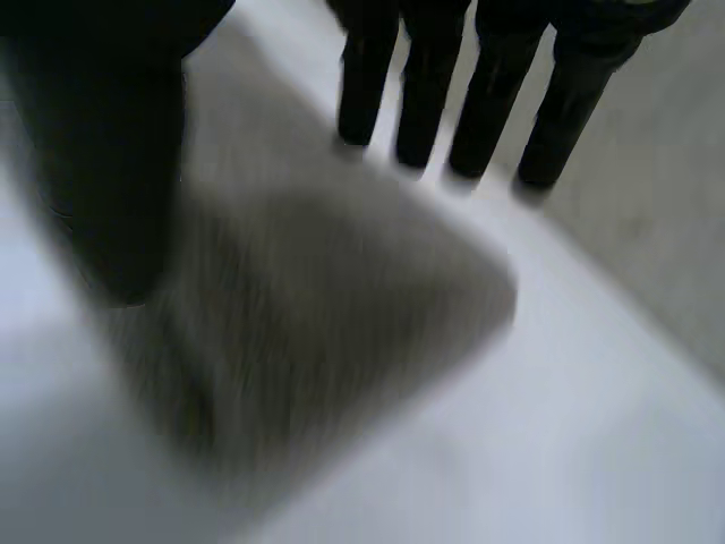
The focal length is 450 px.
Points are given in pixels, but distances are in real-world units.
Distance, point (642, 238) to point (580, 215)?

approximately 7.9 centimetres

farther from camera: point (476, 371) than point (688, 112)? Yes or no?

no

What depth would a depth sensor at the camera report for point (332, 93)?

approximately 52.1 centimetres

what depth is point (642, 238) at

approximately 55.6 centimetres

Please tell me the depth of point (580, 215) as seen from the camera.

approximately 59.7 centimetres

